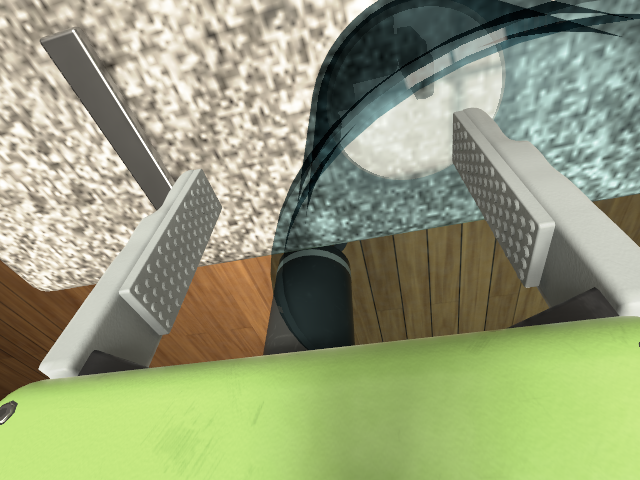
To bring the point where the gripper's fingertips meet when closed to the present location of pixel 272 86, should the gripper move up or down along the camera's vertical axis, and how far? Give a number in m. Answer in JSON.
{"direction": "up", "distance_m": 0.043}

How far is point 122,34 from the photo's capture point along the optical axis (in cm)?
14.9

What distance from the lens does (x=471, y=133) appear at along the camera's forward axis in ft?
0.36

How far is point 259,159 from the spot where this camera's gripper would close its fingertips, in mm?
59

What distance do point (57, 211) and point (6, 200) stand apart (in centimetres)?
3.0

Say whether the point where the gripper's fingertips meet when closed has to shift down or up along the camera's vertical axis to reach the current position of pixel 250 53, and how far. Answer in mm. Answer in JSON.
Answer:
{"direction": "up", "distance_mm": 54}

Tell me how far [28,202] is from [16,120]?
0.06 metres

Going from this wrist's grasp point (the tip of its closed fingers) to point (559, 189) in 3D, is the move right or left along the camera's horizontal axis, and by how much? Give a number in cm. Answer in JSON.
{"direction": "right", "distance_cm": 5.5}

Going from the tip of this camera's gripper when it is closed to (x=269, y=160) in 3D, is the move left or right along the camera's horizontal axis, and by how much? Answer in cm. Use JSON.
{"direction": "left", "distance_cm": 3.1}

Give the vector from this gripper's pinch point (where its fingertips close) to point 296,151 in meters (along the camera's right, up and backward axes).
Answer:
(-0.015, 0.017, -0.041)

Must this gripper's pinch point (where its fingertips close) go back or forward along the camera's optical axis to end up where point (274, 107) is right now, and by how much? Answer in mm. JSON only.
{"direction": "forward", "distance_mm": 26}

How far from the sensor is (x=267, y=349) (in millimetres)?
379

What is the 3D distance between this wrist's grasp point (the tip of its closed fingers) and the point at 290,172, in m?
0.05

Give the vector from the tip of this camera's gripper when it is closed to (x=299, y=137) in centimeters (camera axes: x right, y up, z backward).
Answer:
(-1.3, 2.3, -3.6)

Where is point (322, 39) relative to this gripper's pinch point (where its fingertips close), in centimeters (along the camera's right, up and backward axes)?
(-0.1, 5.7, -0.6)

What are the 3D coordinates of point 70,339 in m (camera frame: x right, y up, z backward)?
(-0.061, -0.025, -0.082)

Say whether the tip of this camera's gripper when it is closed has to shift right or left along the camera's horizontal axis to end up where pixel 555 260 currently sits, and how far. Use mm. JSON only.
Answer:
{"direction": "right", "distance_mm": 52}

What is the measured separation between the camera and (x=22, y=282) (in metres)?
1.69

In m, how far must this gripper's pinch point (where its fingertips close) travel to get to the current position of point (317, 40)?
0.06

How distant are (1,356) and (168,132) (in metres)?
2.96
